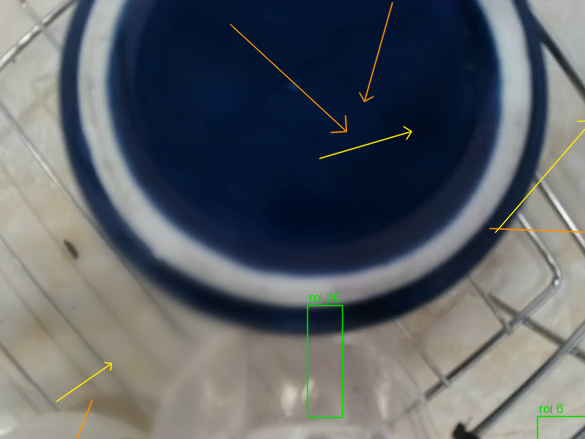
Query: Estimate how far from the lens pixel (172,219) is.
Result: 7 centimeters
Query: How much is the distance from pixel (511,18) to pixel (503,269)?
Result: 14 centimeters
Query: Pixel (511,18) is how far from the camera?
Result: 7 centimeters
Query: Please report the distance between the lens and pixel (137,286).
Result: 18 centimeters
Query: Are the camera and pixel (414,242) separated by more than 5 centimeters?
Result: yes
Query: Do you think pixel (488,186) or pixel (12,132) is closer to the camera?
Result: pixel (488,186)
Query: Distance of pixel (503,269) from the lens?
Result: 18 centimeters
